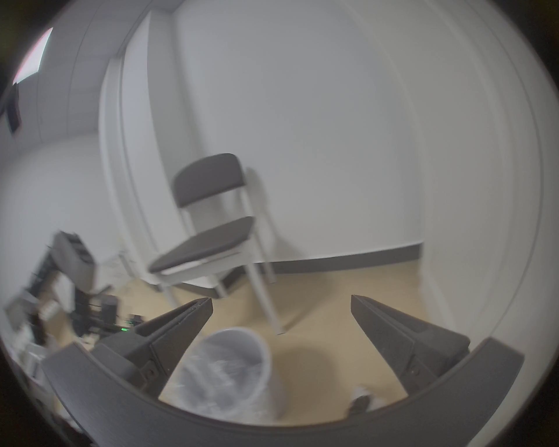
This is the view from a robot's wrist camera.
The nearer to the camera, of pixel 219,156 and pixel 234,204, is pixel 219,156.
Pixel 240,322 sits 63 cm from the camera.
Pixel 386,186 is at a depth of 56 cm.
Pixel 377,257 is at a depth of 68 cm.
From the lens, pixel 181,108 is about 76 cm away.
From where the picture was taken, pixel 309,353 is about 41 cm away.
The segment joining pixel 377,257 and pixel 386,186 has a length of 35 cm.
